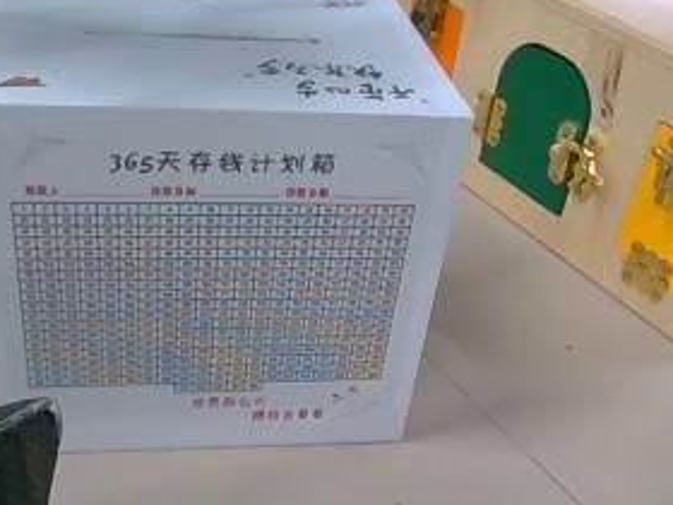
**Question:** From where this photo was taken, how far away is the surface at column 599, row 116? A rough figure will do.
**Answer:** Estimated at 0.49 meters.

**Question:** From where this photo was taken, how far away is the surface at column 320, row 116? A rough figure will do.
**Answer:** Estimated at 0.31 meters.

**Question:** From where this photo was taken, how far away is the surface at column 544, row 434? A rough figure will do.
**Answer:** Estimated at 0.41 meters.

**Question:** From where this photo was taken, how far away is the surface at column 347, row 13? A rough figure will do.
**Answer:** Estimated at 0.38 meters.

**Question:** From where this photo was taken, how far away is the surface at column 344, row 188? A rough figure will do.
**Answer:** Estimated at 0.33 meters.

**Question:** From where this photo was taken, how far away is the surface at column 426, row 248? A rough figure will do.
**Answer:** Estimated at 0.35 meters.

